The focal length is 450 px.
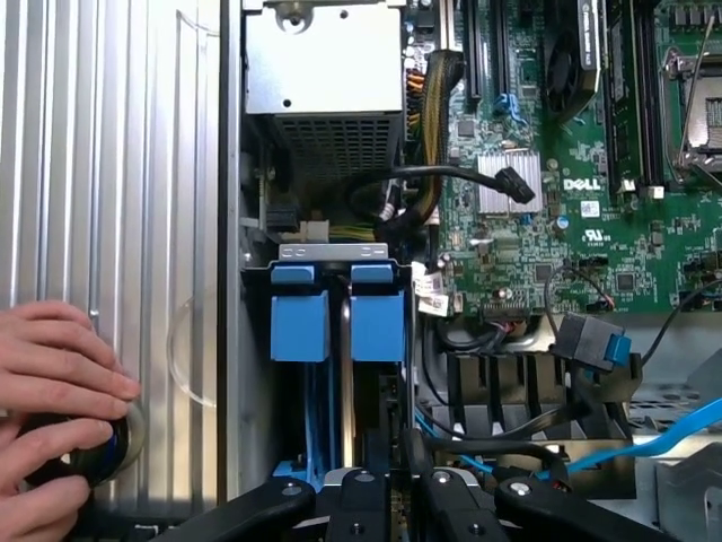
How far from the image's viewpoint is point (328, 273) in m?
0.19

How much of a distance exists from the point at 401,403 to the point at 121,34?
37.8 centimetres

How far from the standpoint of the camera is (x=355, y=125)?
7.43 inches

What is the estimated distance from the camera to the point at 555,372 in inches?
9.49

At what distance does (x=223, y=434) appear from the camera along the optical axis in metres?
0.17

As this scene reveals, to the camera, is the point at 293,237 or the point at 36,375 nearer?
the point at 293,237

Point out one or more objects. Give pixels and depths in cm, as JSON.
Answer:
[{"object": "disk", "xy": [378, 322], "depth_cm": 18.0}]

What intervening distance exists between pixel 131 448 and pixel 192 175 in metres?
0.21

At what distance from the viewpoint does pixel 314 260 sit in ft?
0.60

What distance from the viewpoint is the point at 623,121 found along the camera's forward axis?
309 mm

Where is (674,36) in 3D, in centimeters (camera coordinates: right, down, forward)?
(23.6, -18.0, 33.0)

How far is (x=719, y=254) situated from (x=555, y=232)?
4.46 inches

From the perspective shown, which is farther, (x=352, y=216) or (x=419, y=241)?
(x=352, y=216)

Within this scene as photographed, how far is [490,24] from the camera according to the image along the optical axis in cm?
33.0

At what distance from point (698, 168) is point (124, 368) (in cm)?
44.8

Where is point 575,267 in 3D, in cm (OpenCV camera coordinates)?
(15.7, -0.7, 32.0)

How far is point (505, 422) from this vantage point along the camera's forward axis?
235 mm
